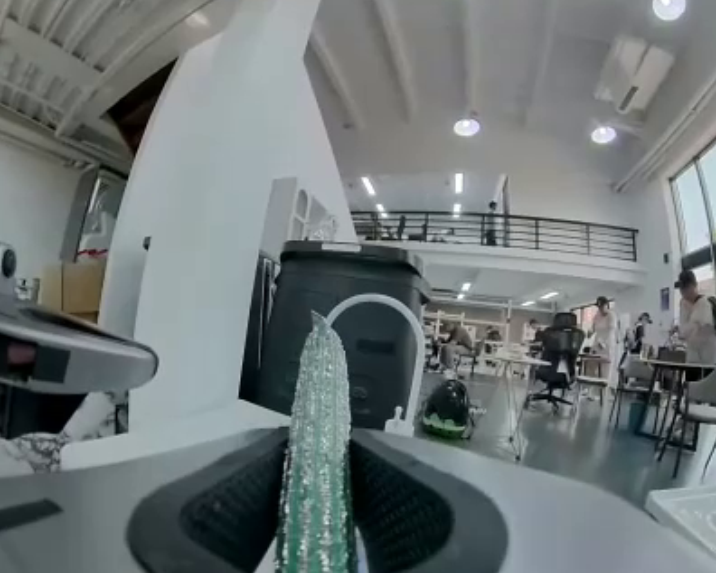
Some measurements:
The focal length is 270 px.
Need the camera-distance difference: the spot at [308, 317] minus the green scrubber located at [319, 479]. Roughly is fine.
around 840 mm
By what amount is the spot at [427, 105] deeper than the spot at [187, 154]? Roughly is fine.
around 4273 mm
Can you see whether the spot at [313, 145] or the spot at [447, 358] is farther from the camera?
the spot at [447, 358]
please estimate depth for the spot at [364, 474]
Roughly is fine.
around 80 mm
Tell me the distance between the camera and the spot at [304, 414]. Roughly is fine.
around 91 mm
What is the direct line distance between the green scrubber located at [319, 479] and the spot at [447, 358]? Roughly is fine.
around 5272 mm
